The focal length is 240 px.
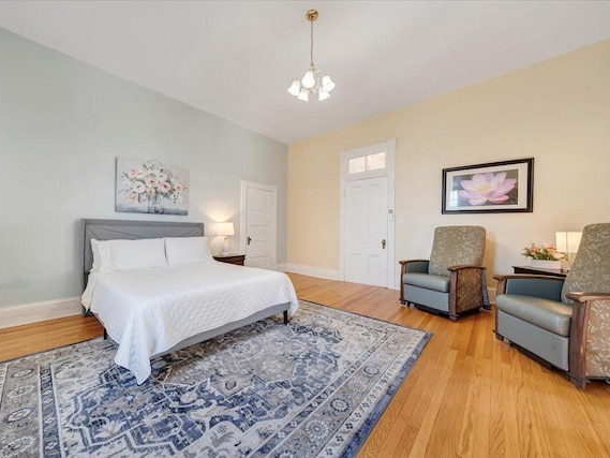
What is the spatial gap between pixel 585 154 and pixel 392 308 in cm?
287

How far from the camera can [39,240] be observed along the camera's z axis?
8.75ft

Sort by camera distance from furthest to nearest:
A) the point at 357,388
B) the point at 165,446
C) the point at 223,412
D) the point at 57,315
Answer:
the point at 57,315 → the point at 357,388 → the point at 223,412 → the point at 165,446

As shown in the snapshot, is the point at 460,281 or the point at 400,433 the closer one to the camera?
the point at 400,433

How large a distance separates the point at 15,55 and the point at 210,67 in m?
2.07

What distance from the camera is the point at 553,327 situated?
6.29 feet

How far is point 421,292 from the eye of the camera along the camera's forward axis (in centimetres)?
328

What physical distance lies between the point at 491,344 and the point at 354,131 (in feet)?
13.3

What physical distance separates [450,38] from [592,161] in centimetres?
217

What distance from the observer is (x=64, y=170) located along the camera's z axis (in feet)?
9.30

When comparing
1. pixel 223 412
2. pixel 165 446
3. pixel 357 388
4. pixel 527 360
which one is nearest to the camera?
pixel 165 446

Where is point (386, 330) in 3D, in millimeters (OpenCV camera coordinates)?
(848, 1083, 2645)

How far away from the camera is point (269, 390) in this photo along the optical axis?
164 centimetres

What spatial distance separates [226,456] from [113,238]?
3088mm

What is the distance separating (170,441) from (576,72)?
17.1ft

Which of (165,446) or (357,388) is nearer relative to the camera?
(165,446)

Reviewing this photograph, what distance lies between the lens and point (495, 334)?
99.5 inches

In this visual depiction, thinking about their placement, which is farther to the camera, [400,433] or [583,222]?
[583,222]

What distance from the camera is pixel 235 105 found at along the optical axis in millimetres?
4116

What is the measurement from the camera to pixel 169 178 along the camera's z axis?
3.77 meters

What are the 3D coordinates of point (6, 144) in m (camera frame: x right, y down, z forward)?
(-3.24, -0.92, 2.47)

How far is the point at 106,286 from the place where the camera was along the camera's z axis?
2.10m

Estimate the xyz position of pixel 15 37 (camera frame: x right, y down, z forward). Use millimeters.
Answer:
(-3219, -2125, 2534)
